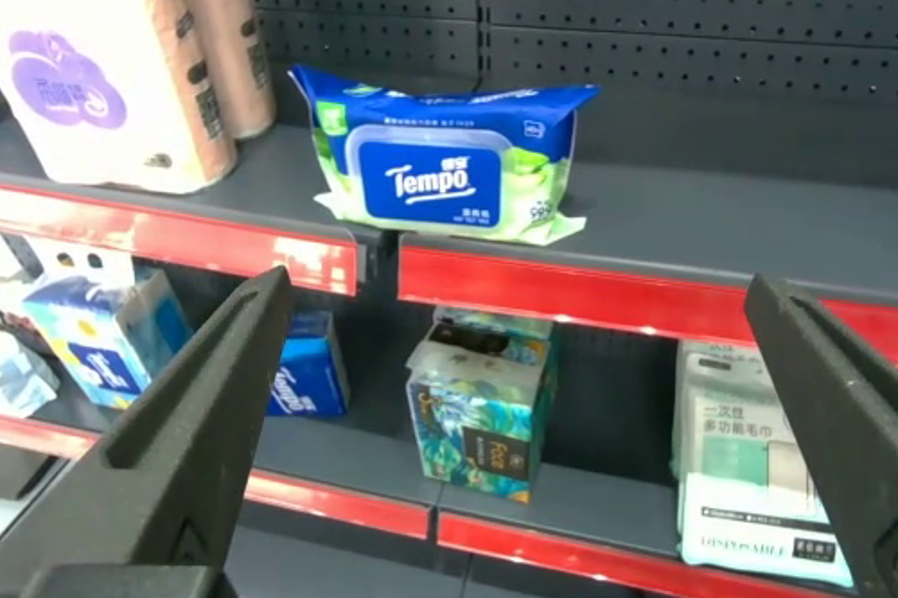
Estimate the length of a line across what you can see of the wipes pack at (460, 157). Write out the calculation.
Real span ~ 17.0 cm
Opposite edges: (317, 148), (568, 165)
Span in the image = sqrt((568 - 317)**2 + (165 - 148)**2) = 252 px
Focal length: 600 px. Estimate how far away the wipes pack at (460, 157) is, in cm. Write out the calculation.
Depth = focal length * real span / span in the image = 600 * 17.0 / 252 = 40.5 cm
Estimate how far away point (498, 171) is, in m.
0.38
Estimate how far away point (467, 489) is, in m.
0.72
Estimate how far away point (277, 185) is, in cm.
47.2
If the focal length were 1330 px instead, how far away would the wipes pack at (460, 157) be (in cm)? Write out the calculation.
Depth = focal length * real span / span in the image = 1330 * 17.0 / 252 = 89.7 cm
